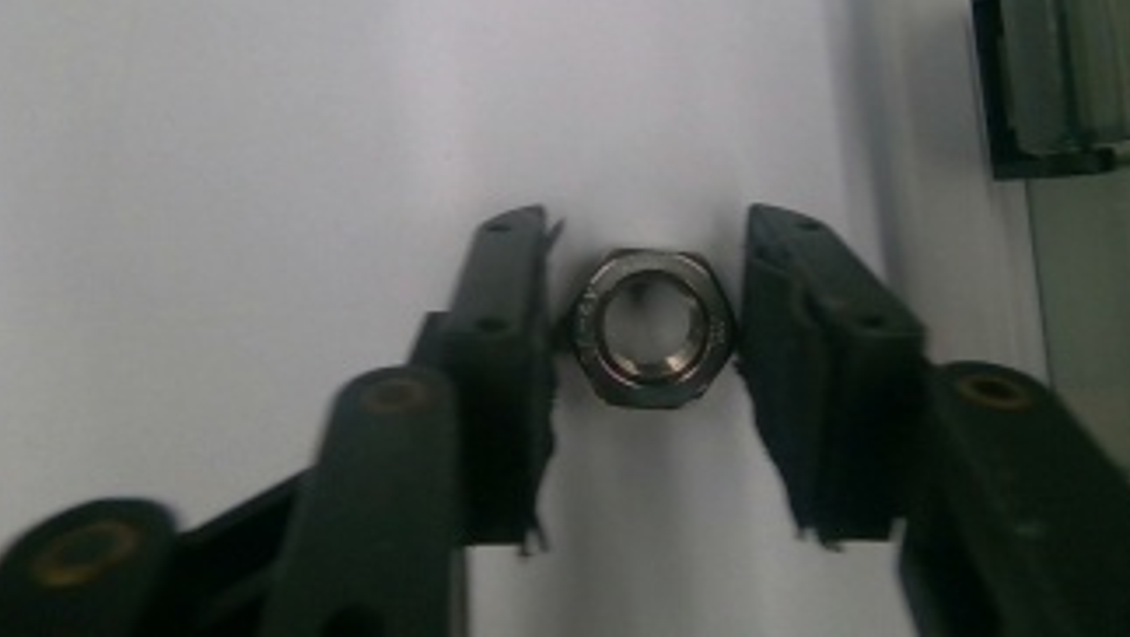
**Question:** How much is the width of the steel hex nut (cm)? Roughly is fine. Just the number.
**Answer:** 2

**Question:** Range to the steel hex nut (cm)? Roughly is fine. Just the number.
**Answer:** 10

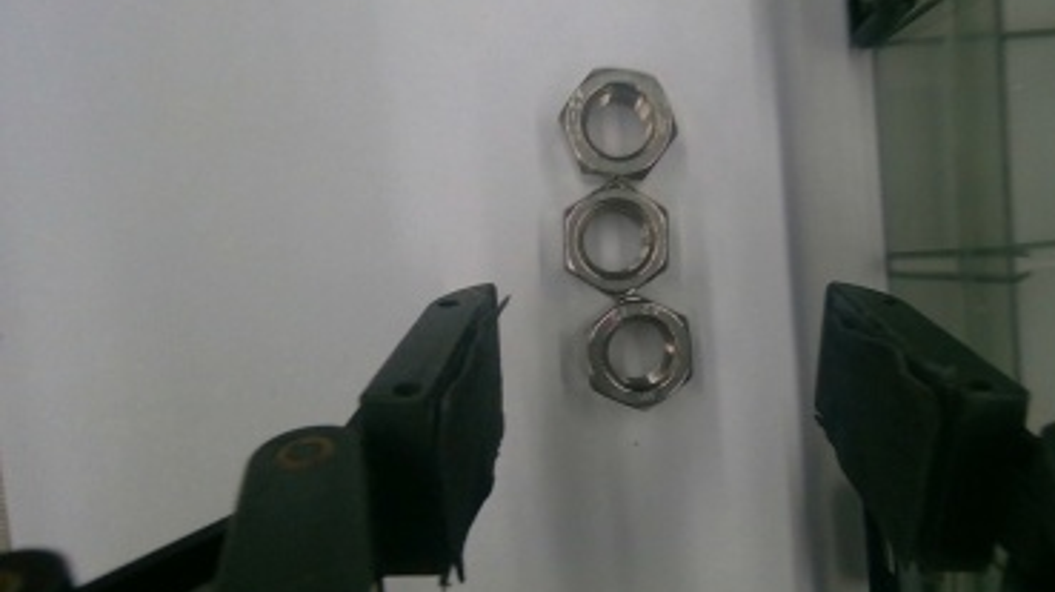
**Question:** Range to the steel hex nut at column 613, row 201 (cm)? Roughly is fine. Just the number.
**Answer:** 12

